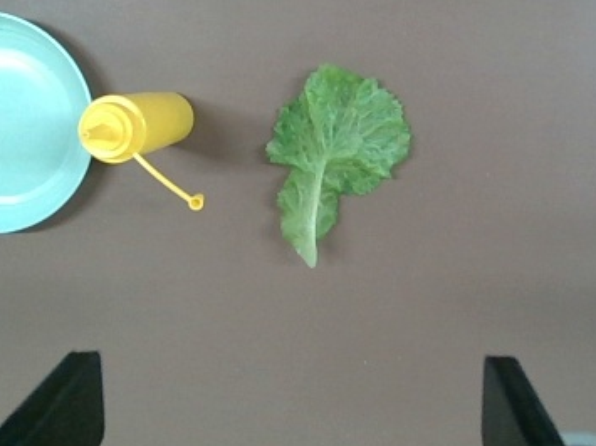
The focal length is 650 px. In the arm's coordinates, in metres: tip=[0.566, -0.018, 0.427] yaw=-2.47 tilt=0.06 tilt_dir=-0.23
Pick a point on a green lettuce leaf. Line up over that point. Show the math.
Green lettuce leaf: at (343, 136)
Going straight down, the gripper lands at: (341, 168)
Error right in the image ≈ 0.002 m
Error up in the image ≈ 0.029 m
Image right, in the arm's axes = (cos(yaw), sin(yaw)) = (cos(-2.47), sin(-2.47)) = (-0.783, -0.622)
Image up, in the arm's axes = (-sin(yaw), cos(yaw)) = (0.622, -0.783)
Move = error right * image right + error up * image up = 0.002 * (-0.783, -0.622) + 0.029 * (0.622, -0.783) = (0.016, -0.024) m
Goal = tip + move = (0.566, -0.018) + (0.016, -0.024) = (0.582, -0.042) m
Length of the move = sqrt(0.016^2 + (-0.024)^2) = 0.029 m
Already lined up (within 0.02 m)? 0.029 >= 0.02, so no
